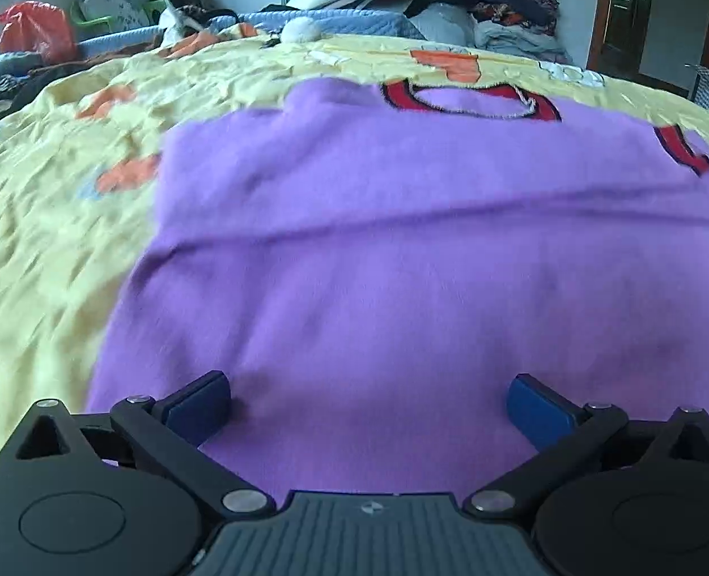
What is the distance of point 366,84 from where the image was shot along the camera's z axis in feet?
1.286

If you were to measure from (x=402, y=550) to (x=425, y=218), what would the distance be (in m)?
0.178

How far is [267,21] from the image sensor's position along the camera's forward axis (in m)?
0.830

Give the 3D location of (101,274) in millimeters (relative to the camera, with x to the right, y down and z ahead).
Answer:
(-131, -6, 191)

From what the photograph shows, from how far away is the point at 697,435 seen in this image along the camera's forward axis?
0.069 meters

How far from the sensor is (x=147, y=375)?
14.6cm

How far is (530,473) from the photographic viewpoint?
2.64 inches

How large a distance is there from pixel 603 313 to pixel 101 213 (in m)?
0.285

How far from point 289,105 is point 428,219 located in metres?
0.178

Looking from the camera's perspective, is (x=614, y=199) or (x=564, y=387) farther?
(x=614, y=199)

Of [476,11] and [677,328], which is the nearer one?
[677,328]

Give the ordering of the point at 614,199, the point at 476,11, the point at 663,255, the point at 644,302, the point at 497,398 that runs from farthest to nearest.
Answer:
1. the point at 476,11
2. the point at 614,199
3. the point at 663,255
4. the point at 644,302
5. the point at 497,398

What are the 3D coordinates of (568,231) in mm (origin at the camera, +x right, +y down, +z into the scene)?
(115, -30, 206)

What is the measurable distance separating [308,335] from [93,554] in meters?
0.122

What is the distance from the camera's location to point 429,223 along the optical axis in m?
0.209

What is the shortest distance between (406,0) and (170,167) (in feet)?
5.681

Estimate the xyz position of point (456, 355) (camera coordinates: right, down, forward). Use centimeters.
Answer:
(3.8, 2.5, 15.4)

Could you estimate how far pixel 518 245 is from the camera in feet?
0.648

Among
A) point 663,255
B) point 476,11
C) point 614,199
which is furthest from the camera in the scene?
point 476,11

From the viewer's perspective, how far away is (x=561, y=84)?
1.418 ft

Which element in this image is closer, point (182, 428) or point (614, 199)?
point (182, 428)

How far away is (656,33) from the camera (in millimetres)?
2463

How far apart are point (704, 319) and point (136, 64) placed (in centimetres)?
69.1
